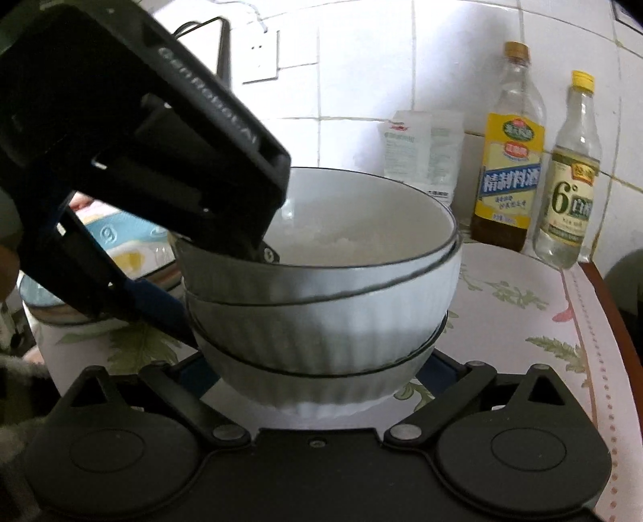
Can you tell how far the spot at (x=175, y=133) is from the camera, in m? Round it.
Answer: 0.06 m.
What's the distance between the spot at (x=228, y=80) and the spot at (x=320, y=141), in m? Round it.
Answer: 0.24 m.
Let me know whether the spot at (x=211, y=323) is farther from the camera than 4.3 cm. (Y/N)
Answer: Y.
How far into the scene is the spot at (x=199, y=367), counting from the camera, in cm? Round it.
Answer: 10 cm.
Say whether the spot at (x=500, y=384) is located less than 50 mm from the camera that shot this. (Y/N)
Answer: N.
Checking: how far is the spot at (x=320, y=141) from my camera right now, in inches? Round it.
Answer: 18 in.
